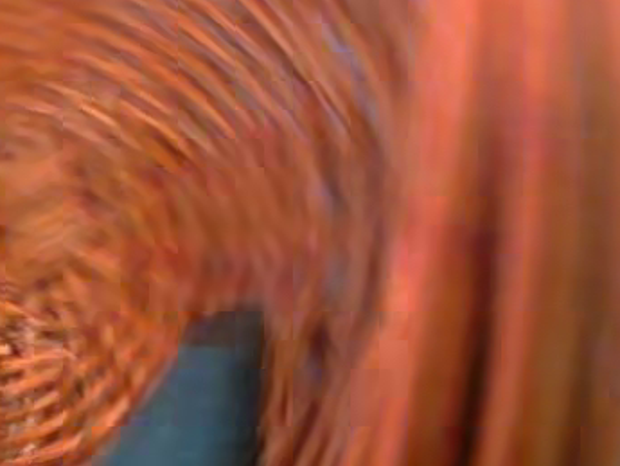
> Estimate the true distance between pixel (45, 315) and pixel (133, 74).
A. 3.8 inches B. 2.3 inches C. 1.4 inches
B.
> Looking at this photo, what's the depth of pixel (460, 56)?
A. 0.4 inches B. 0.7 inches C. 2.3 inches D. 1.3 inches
C.
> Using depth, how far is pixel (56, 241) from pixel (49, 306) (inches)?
0.6 inches
